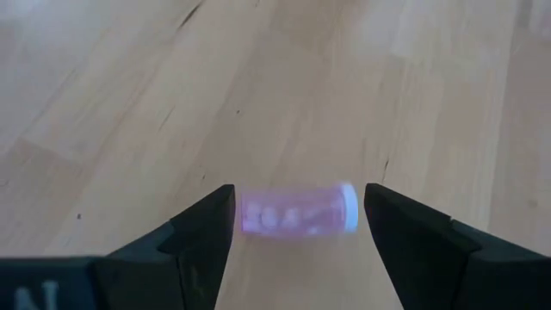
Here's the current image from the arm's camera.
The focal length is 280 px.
Which is closer to where the photo was taken from, the point at (493,90) or the point at (271,234)? point at (271,234)
how far behind the point at (108,187), depth-wise, is the point at (346,97)? Report lengths in mm. 39
The point at (425,80) vs the point at (290,178), which is nearer the lens? point at (290,178)
What distance is there between the point at (290,178) and the point at (271,234)? Report lengths in mm. 35
How far away does the point at (90,99) sit from the point where this was shot? Report lengths in mm. 169
